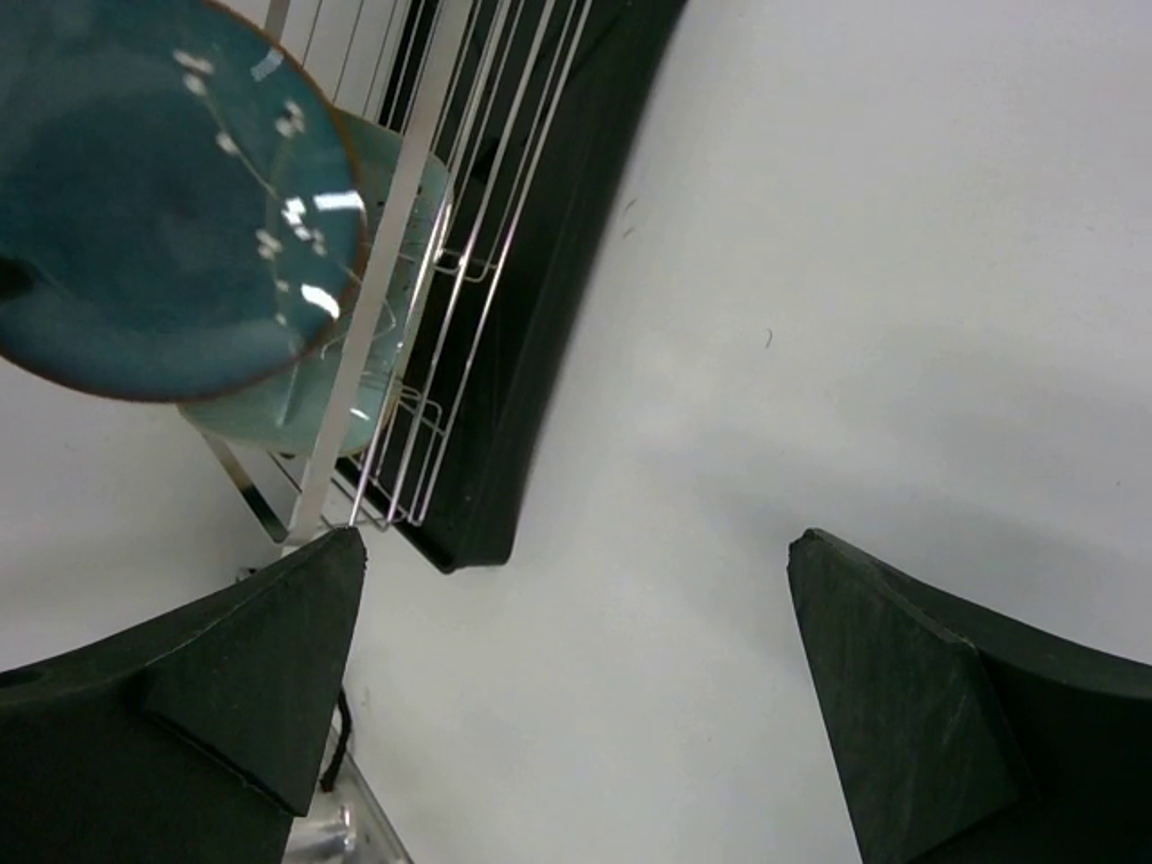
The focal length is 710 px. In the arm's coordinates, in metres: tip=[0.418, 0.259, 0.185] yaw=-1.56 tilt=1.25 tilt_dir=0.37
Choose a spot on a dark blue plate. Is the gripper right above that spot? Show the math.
Dark blue plate: at (182, 207)
Going straight down, the gripper lands at: (932, 573)
Offset right in the picture ≈ -0.261 m
Offset up in the picture ≈ 0.187 m
Picture right, in the arm's axes = (cos(yaw), sin(yaw)) = (cos(-1.56), sin(-1.56)) = (0.011, -1.000)
Picture up, in the arm's axes = (-sin(yaw), cos(yaw)) = (1.000, 0.011)
Move = offset right * picture right + offset up * picture up = -0.261 * (0.011, -1.000) + 0.187 * (1.000, 0.011) = (0.184, 0.263) m
Target = tip + move = (0.418, 0.259) + (0.184, 0.263) = (0.602, 0.522) m
Length of the move = sqrt(0.184^2 + 0.263^2) = 0.321 m
Lined up (within 0.02 m)? 0.321 >= 0.02, so no
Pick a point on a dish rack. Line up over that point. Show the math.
Dish rack: at (477, 71)
Going straight down, the gripper lands at: (932, 573)
Offset right in the picture ≈ -0.233 m
Offset up in the picture ≈ 0.345 m
Picture right, in the arm's axes = (cos(yaw), sin(yaw)) = (cos(-1.56), sin(-1.56)) = (0.011, -1.000)
Picture up, in the arm's axes = (-sin(yaw), cos(yaw)) = (1.000, 0.011)
Move = offset right * picture right + offset up * picture up = -0.233 * (0.011, -1.000) + 0.345 * (1.000, 0.011) = (0.342, 0.237) m
Target = tip + move = (0.418, 0.259) + (0.342, 0.237) = (0.760, 0.496) m
Length of the move = sqrt(0.342^2 + 0.237^2) = 0.416 m
Already lined up (within 0.02 m)? 0.416 >= 0.02, so no
